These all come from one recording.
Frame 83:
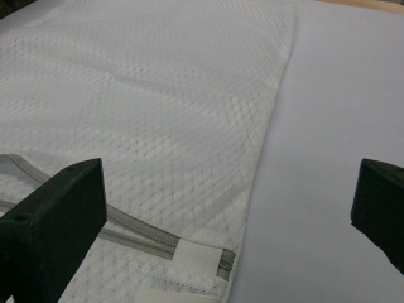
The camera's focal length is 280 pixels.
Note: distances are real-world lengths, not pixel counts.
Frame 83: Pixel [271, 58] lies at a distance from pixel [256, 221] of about 17 cm.
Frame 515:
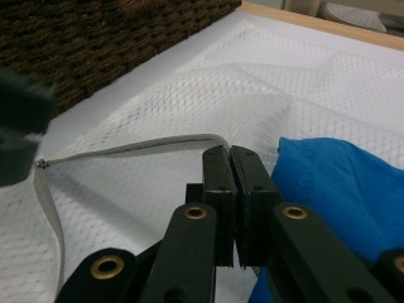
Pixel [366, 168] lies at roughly 18 cm from the camera.
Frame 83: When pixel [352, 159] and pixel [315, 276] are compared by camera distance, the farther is pixel [352, 159].
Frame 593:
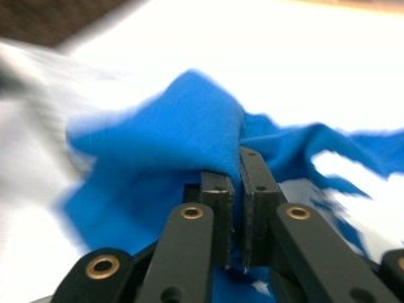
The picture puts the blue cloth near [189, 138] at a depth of 9 cm.
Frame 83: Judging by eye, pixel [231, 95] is 23 cm from the camera.
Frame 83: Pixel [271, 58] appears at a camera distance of 26 cm.
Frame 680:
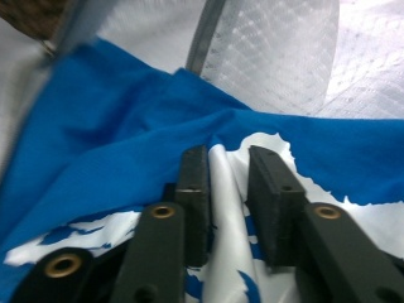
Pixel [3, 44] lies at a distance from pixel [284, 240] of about 23 cm.
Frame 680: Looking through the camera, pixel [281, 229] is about 7 cm away.
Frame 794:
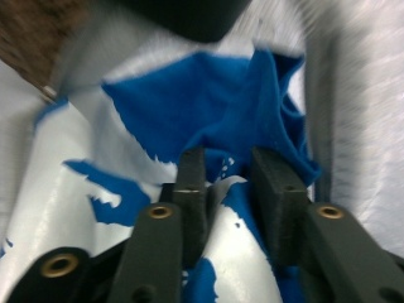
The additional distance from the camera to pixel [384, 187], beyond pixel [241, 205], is 7 cm.
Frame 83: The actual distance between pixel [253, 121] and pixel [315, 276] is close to 11 cm.
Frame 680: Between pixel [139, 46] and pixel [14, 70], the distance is 9 cm.
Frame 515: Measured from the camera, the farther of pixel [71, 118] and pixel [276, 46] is pixel [276, 46].
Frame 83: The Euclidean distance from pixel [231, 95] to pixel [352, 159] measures 10 cm.
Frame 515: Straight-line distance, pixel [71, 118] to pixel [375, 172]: 24 cm.
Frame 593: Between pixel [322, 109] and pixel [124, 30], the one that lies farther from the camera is pixel [124, 30].
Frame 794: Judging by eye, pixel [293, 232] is 7 cm from the camera.
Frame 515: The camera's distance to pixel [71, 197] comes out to 18 cm.
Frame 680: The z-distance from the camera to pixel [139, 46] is 21 cm.
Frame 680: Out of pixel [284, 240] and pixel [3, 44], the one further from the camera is pixel [3, 44].
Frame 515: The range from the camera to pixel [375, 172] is 18 cm.
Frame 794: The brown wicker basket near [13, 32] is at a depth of 16 cm.
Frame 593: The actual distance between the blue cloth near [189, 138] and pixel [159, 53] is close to 22 cm.
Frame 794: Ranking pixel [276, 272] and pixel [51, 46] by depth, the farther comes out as pixel [51, 46].
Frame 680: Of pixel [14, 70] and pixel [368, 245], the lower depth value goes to pixel [368, 245].
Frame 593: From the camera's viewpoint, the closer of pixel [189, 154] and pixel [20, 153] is pixel [189, 154].
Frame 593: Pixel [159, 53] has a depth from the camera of 29 cm.
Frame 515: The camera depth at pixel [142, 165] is 20 cm.
